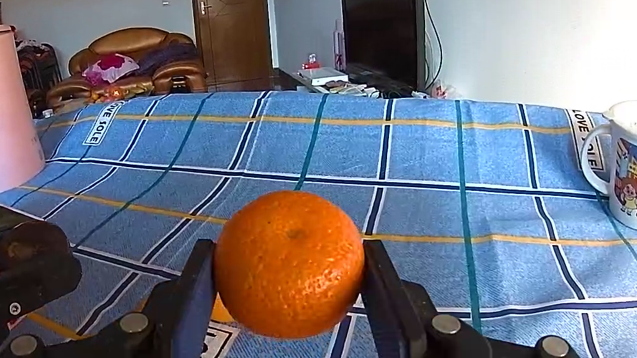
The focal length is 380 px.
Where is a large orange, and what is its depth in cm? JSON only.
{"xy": [290, 270], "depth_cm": 9.7}
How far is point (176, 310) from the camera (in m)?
0.08
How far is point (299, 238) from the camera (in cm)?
10.3
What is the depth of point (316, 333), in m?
0.10
